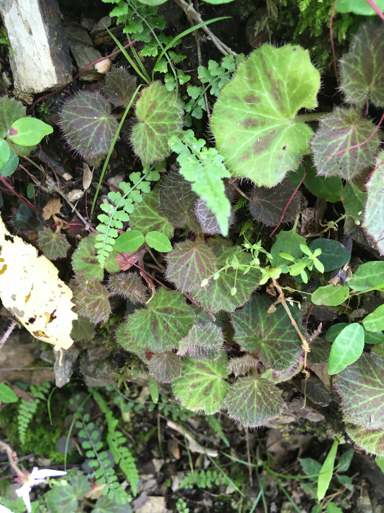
Question: Find the real distance, not the image one, between the reddish stem located at 79,74 and the small round green leaf located at 346,348. In metres, please. Answer in JSON.
Answer: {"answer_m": 0.167}

Question: How far does the reddish stem located at 79,74 lie from the point of view of this shot? In metres, please. Answer in JSON.
Answer: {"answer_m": 0.183}

Question: How much farther into the scene does the spot at 170,372 lie than the bright green foliage located at 266,114? In metres, please. Answer in JSON.
Answer: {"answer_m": 0.042}

Question: Report the point-to-point distance between the bright green foliage located at 266,114 and the spot at 261,351. In metres, please. Answer in JSON.
Answer: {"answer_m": 0.107}

Question: What's the depth to the small round green leaf located at 346,348? In metres, please. Answer in JSON.
Answer: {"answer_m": 0.175}

Question: what depth is the spot at 211,12 at
In metres, please. Answer in JSON.
Answer: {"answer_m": 0.173}

Question: Quick one: depth of the spot at 261,351? In metres, please. Answer in JSON.
Answer: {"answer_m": 0.195}

